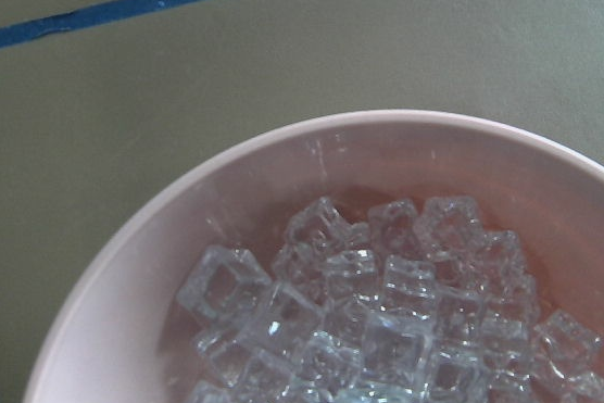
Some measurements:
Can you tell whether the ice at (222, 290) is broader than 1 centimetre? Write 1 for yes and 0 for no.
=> 1
